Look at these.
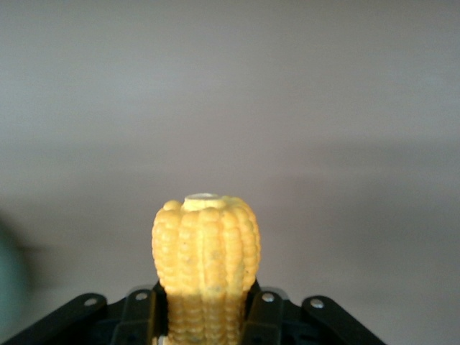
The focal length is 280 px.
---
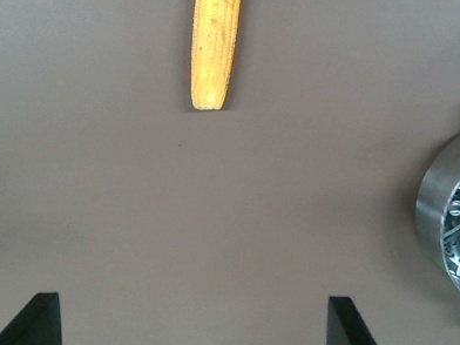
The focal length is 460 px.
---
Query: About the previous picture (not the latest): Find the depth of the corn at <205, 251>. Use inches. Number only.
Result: 5
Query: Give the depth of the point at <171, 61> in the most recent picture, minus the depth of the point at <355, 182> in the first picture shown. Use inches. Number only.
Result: 9
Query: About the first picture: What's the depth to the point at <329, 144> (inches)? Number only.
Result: 13
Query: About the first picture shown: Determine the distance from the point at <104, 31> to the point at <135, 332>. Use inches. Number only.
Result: 14
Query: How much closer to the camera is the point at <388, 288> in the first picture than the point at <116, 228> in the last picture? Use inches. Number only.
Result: 10
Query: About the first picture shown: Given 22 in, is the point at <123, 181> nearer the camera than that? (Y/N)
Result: Y
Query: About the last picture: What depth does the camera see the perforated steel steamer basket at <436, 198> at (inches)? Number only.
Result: 22
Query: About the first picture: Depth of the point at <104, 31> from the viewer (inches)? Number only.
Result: 13
